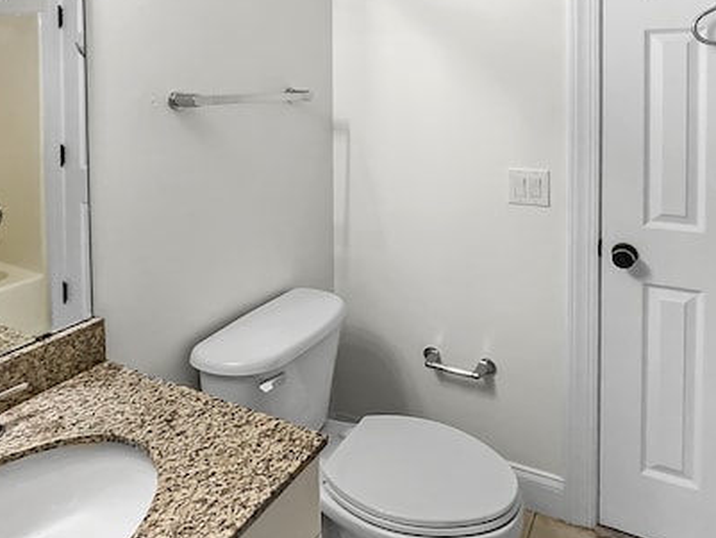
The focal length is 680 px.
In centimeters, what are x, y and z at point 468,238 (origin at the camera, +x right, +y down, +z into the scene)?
(34, -9, 206)

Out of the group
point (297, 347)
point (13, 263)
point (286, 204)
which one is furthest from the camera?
point (286, 204)

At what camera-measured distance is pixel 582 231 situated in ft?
6.07

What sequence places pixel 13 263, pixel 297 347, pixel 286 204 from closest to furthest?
pixel 13 263, pixel 297 347, pixel 286 204

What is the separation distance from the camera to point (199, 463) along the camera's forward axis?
101cm

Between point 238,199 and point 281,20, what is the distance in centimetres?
53

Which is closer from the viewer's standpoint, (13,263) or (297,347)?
(13,263)

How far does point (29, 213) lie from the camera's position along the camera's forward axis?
1292mm

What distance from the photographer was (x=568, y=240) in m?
1.88

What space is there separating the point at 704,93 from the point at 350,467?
1255 millimetres

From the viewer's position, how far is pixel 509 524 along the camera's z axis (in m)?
1.43

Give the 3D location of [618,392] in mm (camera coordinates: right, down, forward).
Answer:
(737, 348, 1883)

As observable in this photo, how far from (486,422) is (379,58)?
1.18 metres

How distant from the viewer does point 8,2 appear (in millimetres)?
1203

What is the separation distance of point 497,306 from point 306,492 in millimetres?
1137

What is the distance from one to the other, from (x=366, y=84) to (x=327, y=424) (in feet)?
3.44

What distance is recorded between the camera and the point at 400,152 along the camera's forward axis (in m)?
2.13

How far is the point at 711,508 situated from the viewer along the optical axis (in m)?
1.78

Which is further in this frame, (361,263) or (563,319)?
(361,263)

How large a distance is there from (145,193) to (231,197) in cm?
30

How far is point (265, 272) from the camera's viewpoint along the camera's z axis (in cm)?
197

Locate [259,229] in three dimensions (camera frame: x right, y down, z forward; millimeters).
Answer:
(-274, -110, 1943)

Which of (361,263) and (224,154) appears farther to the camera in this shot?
(361,263)
